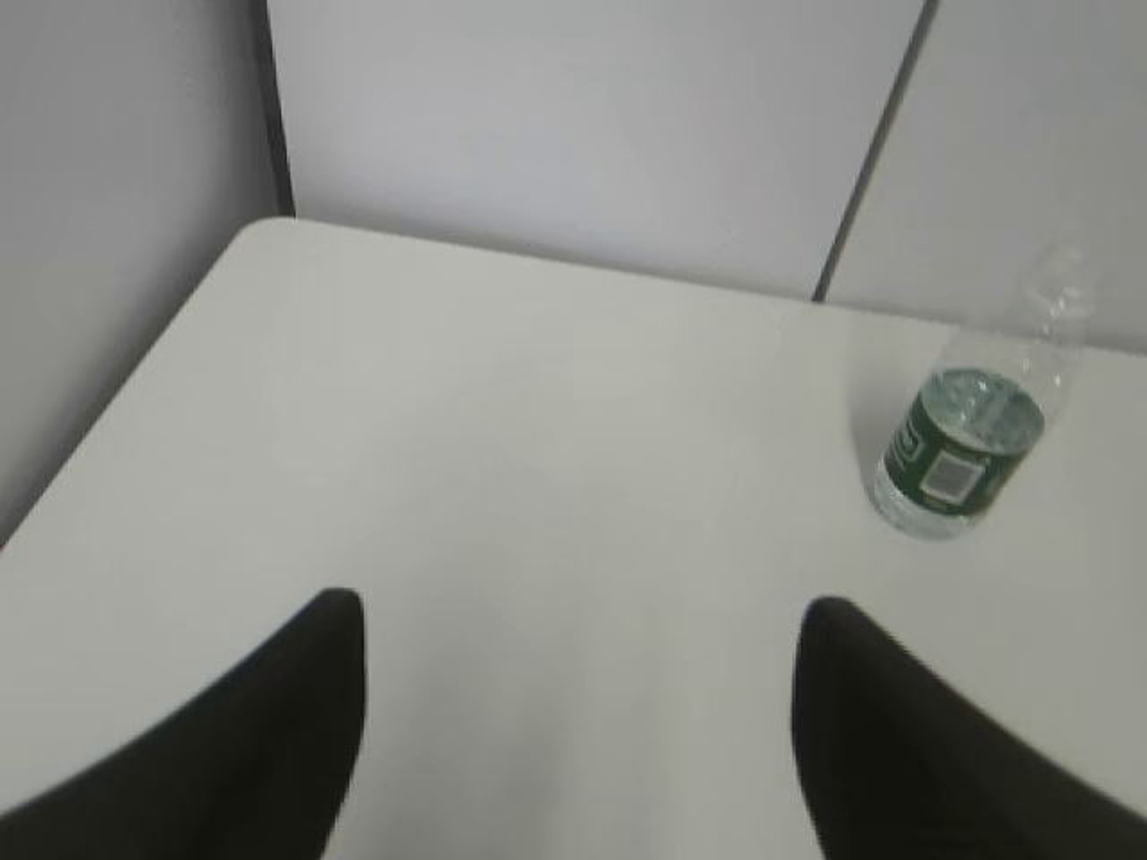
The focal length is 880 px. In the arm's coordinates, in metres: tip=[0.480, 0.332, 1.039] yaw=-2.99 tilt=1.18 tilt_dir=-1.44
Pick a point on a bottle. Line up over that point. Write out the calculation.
Bottle: at (970, 432)
Where the gripper would land: below the picture
Error right in the picture ≈ 0.201 m
Error up in the picture ≈ 0.242 m
Picture right, in the arm's axes = (cos(yaw), sin(yaw)) = (cos(-2.99), sin(-2.99)) = (-0.989, -0.151)
Picture up, in the arm's axes = (-sin(yaw), cos(yaw)) = (0.151, -0.989)
Move = error right × picture right + error up × picture up = 0.201 × (-0.989, -0.151) + 0.242 × (0.151, -0.989) = (-0.162, -0.270) m
Target = tip + move = (0.480, 0.332) + (-0.162, -0.270) = (0.318, 0.062) m
Distance to move = √((-0.162)² + (-0.270)²) = 0.315 m
Lined up to begin with (within 0.02 m)? 0.315 ≥ 0.02, so no
